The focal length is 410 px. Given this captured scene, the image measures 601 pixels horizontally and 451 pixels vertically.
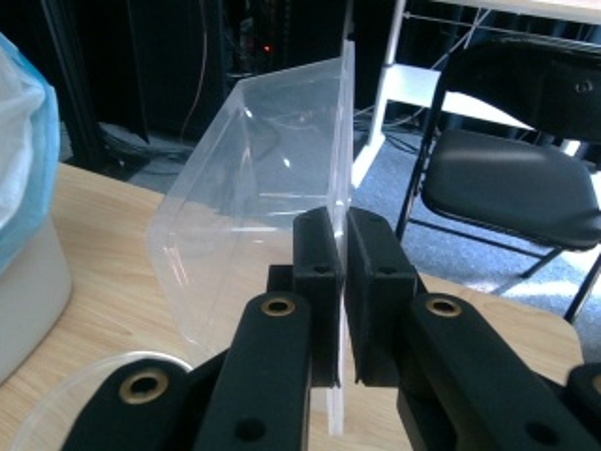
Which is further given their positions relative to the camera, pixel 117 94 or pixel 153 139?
pixel 153 139

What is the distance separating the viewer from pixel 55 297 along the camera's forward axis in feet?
1.17

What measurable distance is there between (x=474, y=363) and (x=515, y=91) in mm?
756

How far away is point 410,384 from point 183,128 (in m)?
1.69

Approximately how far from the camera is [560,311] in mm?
1199

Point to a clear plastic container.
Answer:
(261, 188)

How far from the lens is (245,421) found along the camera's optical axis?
0.159 feet

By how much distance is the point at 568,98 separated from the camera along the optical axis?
2.144ft

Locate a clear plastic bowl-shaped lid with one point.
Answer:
(77, 395)

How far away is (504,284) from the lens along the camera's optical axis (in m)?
1.26

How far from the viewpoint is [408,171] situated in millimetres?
1770

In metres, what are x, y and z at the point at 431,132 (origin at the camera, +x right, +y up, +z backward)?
(0.279, 0.199, -0.876)

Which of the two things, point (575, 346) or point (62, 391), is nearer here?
point (62, 391)

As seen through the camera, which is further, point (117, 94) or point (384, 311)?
point (117, 94)

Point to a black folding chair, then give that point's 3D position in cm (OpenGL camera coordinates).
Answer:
(538, 160), at (58.5, 16.0, -100.6)

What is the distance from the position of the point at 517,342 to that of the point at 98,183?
20.71 inches

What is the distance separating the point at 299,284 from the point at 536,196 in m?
0.96

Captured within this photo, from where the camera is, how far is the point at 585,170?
98.9 centimetres

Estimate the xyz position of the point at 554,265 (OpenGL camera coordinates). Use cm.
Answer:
(83.6, -13.3, -134.4)

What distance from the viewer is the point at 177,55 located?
1386 millimetres
